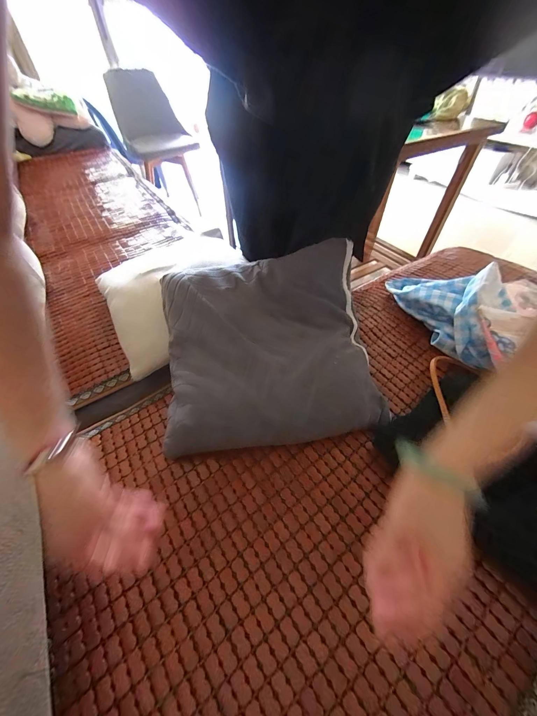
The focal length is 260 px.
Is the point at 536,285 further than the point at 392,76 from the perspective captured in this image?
Yes

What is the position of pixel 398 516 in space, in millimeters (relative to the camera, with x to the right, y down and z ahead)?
(107, 131, 219)

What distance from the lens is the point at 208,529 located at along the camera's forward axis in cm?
40.2

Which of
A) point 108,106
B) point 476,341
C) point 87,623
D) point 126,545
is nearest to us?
point 126,545

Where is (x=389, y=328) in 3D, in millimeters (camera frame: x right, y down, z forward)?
(297, -72, 647)

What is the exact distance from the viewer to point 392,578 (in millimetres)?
222

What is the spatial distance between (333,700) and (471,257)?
1094 mm

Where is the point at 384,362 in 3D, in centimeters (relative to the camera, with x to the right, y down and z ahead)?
(25.7, 0.9, 59.0)

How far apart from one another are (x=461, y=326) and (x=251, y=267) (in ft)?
1.455

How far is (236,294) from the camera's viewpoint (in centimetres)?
52.1

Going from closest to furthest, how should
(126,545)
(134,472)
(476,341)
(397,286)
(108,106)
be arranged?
(126,545), (134,472), (476,341), (397,286), (108,106)

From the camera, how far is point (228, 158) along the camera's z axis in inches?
18.59

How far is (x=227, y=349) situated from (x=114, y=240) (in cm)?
82.3

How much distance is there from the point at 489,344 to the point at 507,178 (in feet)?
7.795

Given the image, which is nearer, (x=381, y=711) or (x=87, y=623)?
(x=381, y=711)

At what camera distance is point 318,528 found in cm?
39.9

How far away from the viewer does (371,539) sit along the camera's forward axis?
0.803 ft

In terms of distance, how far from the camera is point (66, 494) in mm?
235

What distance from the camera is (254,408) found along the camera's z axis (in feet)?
1.507

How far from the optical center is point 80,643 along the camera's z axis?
33.3 cm

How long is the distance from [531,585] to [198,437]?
1.661 feet

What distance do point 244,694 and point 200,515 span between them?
195 mm

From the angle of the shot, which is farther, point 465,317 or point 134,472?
point 465,317
